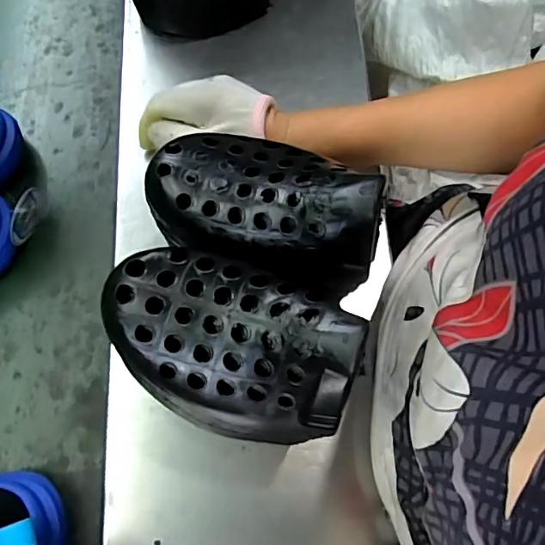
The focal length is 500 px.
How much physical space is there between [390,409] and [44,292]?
0.29m

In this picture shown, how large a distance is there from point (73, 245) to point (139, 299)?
0.20 metres

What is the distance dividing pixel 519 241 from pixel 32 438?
365 mm

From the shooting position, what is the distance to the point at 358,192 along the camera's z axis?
10.34 inches

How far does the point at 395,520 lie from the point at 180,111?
1.148 ft

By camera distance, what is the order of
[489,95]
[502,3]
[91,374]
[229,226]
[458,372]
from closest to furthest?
[458,372] → [229,226] → [489,95] → [91,374] → [502,3]

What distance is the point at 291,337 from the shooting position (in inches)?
9.77

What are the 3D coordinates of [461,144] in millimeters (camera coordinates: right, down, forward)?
(142, -96, 373)

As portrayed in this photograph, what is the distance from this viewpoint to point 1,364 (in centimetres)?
39.9

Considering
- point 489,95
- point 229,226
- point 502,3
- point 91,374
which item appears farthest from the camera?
point 502,3

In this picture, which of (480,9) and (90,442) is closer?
(90,442)

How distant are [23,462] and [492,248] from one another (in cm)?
36.1

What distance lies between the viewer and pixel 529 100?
0.34 metres

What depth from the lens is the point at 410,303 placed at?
1.219 feet

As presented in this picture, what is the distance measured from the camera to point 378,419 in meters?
0.36

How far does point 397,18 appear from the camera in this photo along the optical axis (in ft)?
2.08

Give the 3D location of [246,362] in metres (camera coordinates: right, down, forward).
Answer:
(-0.014, 0.047, 0.260)

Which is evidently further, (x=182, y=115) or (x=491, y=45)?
(x=491, y=45)

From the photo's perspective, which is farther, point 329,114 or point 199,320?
point 329,114

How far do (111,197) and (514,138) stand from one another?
0.34 m

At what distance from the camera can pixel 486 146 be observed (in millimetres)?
368

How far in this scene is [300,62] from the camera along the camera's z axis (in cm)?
49.8

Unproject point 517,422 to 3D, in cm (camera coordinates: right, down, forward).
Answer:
(10.0, 6.1, 20.2)
